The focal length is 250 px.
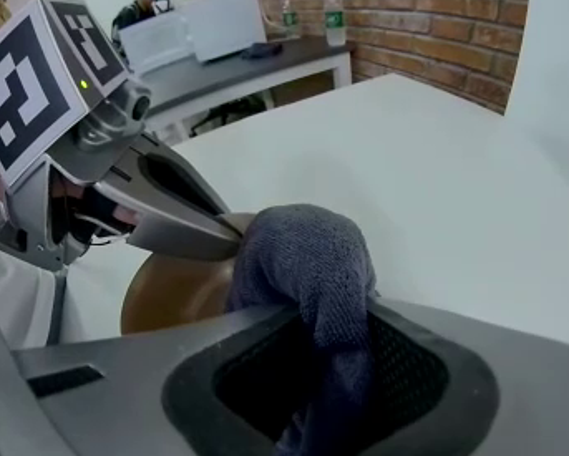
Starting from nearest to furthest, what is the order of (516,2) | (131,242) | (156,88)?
(131,242), (516,2), (156,88)

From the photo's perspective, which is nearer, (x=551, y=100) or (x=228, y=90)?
(x=551, y=100)

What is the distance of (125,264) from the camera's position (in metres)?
0.253

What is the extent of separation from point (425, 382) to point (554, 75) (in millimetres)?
361

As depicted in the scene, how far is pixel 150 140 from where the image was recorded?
177mm

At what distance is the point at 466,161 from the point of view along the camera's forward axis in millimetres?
219

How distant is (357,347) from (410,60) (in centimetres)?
72.8

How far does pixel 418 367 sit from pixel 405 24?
0.745m

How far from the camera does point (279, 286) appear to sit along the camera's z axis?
10.8cm

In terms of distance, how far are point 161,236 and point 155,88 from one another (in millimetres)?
902

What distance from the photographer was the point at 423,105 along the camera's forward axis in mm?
311

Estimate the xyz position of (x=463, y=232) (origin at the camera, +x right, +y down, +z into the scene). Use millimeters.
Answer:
(145, 10, 175)

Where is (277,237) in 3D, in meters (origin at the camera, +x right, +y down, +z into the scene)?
(-0.003, 0.004, 0.108)

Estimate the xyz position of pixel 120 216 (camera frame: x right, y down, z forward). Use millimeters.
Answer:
(-97, -3, 142)

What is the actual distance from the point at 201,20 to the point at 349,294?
3.510ft

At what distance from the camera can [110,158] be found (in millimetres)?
129

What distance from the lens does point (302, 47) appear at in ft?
2.502

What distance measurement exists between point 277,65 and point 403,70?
0.384m

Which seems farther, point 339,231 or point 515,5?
point 515,5

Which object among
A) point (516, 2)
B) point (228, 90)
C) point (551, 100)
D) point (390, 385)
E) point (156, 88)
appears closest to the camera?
point (390, 385)

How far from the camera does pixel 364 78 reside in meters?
0.743

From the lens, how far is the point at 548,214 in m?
0.152

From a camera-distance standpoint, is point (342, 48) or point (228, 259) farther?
point (342, 48)
